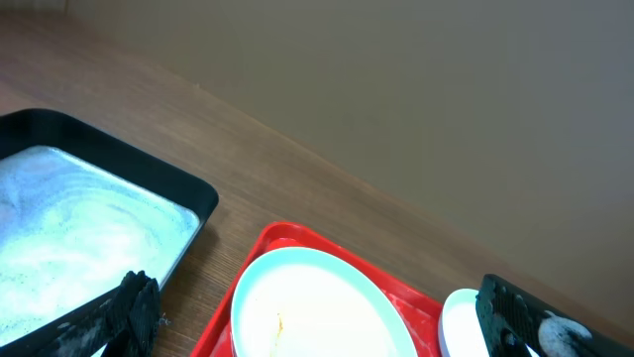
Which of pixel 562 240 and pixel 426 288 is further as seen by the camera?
pixel 562 240

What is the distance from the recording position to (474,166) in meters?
0.591

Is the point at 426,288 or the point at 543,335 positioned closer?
the point at 543,335

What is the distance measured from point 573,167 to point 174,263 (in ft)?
2.133

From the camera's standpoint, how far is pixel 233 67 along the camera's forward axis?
0.577 m

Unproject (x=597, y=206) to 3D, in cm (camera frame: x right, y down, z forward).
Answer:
(51.7, 5.0, 58.9)

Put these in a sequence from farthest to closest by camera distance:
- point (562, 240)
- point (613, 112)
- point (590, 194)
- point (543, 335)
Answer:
point (562, 240), point (590, 194), point (613, 112), point (543, 335)

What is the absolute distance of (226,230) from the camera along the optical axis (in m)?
0.343

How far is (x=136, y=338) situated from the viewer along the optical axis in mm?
82

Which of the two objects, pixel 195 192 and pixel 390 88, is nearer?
pixel 195 192

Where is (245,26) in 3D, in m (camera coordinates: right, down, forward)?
(-0.124, -0.260, 0.542)

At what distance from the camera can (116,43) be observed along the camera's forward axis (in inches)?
22.48

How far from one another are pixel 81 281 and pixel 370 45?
1.607 feet

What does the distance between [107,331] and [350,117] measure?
21.44 inches

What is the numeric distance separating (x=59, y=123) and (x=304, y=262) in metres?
0.271

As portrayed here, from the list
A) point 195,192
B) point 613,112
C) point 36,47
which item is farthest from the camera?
point 613,112

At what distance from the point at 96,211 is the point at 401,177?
49.5cm

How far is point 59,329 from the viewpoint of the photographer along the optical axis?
0.060 metres

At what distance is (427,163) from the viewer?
1.975ft

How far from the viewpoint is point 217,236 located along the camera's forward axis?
1.083 feet

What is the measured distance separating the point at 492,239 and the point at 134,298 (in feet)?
2.318

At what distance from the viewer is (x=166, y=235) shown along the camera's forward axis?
0.294m

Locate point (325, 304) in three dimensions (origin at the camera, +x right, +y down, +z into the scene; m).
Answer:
(0.007, 0.126, 0.323)
